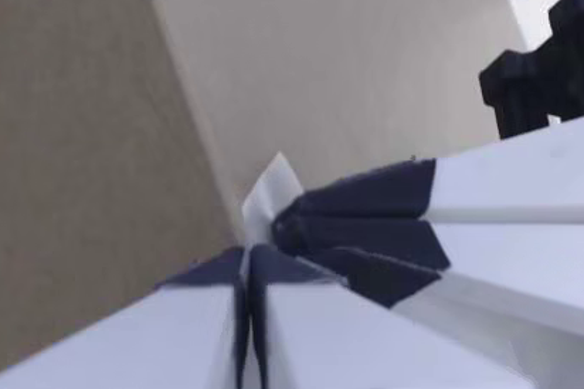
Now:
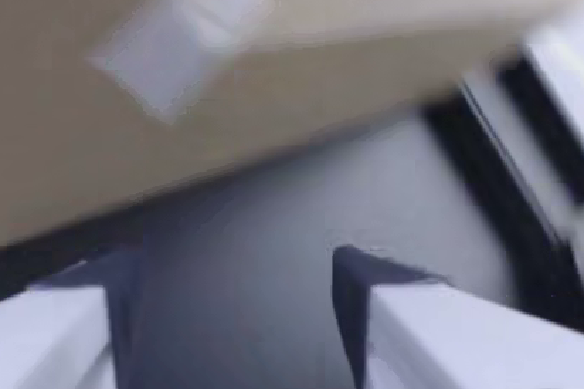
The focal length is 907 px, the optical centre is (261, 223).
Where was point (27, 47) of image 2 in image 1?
[43, 233]
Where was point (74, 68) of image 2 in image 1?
[95, 273]
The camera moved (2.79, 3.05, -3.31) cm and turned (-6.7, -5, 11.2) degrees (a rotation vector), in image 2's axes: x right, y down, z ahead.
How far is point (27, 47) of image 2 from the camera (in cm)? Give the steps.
Match in image 1: (43, 233)
Lens distortion: small
Corrected for the turn = (43, 233) rotated by (6.7, 5, -11.2) degrees = (120, 162)
Shift in y = 162 - 47 = 115 px
Pixels from centre = 162 - 223 = -61 px
Depth = (focal length * move down - pixels from centre * move ahead) / shift = (907 * 3.05 - (-61) * (-3.31)) / 115 = (2766.35 - 201.91) / 115 = 2564.44 / 115 = 22.3 cm
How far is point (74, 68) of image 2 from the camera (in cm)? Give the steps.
Match in image 1: (95, 273)
Lens distortion: small
Corrected for the turn = (95, 273) rotated by (6.7, 5, -11.2) degrees = (178, 191)
Shift in y = 191 - 68 = 123 px
Pixels from centre = 191 - 223 = -32 px
Depth = (focal length * move down - pixels from centre * move ahead) / shift = (907 * 3.05 - (-32) * (-3.31)) / 123 = (2766.35 - 105.92) / 123 = 2660.43 / 123 = 21.6 cm
